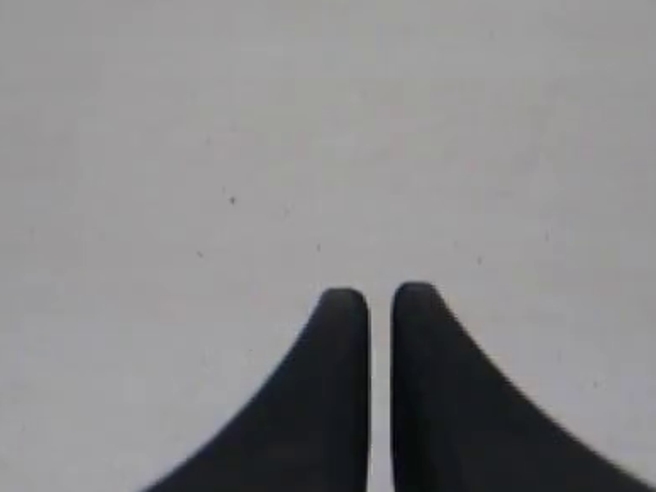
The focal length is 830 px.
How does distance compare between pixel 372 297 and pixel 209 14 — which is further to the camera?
pixel 209 14

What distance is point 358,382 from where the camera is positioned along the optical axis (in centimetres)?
9.3

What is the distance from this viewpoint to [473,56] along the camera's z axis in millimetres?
384

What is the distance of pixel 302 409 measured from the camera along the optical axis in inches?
3.33

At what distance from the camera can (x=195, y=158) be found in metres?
0.37

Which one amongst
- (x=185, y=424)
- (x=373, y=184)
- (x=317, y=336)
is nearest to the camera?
(x=317, y=336)

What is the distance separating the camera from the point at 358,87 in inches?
14.90

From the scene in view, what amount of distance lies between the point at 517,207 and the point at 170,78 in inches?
6.57

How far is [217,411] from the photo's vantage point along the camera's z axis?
1.077 ft

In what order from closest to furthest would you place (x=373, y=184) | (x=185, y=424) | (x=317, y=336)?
(x=317, y=336) → (x=185, y=424) → (x=373, y=184)

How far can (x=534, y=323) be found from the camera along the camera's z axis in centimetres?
34.1

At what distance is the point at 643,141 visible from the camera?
0.37 metres

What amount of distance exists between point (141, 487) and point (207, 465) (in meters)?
0.26

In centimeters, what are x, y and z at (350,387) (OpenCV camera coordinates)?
(0.2, 1.5, 9.0)

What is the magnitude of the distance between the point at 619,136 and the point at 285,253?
158 mm

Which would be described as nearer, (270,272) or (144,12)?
(270,272)

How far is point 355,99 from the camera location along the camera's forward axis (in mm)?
376

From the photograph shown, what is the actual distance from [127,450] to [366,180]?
143 millimetres

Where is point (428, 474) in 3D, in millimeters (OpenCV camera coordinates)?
(9, 20, 78)

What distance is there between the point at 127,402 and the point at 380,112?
16.1 centimetres

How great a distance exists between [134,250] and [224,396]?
0.237 ft

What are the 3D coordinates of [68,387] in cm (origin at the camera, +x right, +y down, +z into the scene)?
(-9.9, 5.3, 33.2)

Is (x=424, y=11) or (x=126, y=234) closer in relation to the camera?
(x=126, y=234)
